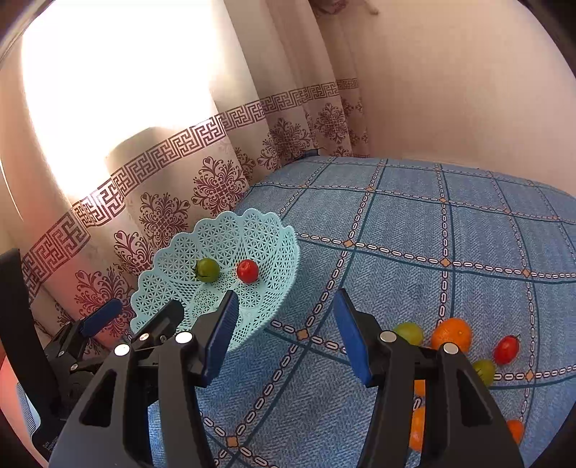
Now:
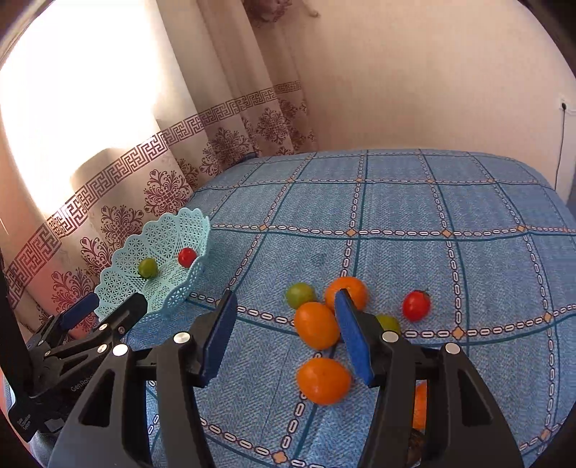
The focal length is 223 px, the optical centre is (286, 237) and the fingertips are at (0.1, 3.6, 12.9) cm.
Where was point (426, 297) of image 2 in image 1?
[517, 343]
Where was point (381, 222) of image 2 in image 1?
[472, 254]
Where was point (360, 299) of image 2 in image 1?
[468, 343]
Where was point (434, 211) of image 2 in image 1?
[515, 247]
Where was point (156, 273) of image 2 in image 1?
[211, 283]
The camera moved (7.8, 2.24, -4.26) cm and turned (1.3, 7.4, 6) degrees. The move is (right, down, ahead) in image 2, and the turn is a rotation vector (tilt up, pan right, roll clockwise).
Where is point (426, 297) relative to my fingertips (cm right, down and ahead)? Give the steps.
Match in image 1: (517, 343)
Lens distortion: too large to triangulate
Depth by eye ≈ 15.9 cm
Right of the camera ≈ 12.1 cm
Down from the camera ≈ 5.2 cm
From the fingertips = (right, down, depth) - fingertips = (12.1, 5.2, 15.9) - (0.1, 3.6, 12.9) = (12.0, 1.6, 3.0) cm
Would the fingertips close on that exact spot? no
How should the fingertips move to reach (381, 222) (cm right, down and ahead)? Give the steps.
Match in image 1: (472, 254)
Lens distortion: too large to triangulate
Depth by eye ≈ 27.0 cm
Right of the camera ≈ 12.3 cm
Down from the camera ≈ -2.0 cm
From the fingertips = (right, down, depth) - fingertips = (12.3, -2.0, 27.0) - (0.1, 3.6, 12.9) = (12.2, -5.6, 14.1) cm
Would the fingertips close on that exact spot? no
